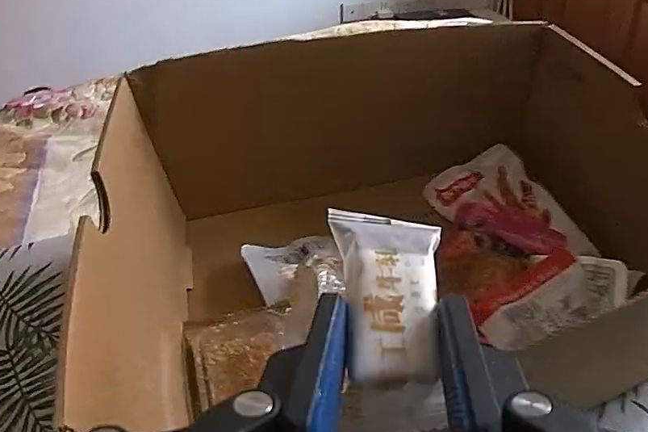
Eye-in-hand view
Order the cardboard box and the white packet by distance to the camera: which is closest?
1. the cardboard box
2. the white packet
2. the white packet
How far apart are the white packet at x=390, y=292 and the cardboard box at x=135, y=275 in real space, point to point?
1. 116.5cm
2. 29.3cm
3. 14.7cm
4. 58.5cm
3. 14.7cm
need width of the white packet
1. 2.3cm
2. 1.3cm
1. 2.3cm
